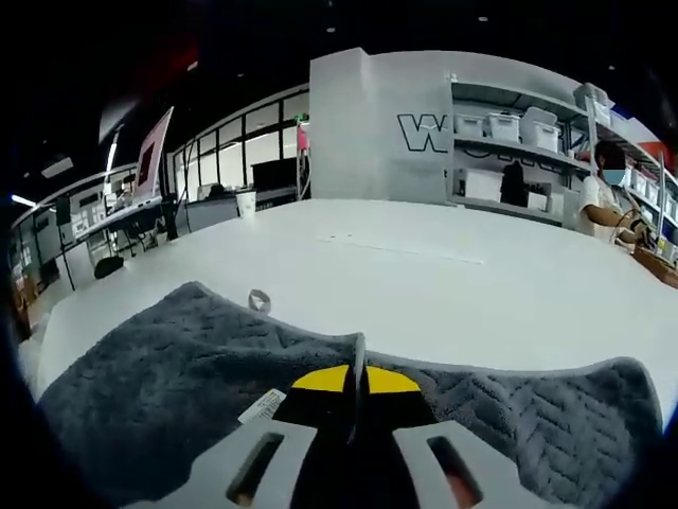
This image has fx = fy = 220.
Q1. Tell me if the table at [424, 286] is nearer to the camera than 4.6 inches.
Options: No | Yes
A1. No

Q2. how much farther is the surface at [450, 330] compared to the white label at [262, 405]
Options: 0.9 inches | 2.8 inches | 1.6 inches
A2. 2.8 inches

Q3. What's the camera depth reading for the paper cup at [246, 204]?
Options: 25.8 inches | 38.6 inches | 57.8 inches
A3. 25.8 inches

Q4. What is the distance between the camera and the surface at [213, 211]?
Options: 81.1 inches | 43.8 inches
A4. 81.1 inches

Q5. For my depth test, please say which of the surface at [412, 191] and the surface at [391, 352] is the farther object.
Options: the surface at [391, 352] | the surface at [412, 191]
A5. the surface at [412, 191]

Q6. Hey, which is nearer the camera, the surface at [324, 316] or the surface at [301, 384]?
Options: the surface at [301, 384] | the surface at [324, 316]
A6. the surface at [301, 384]

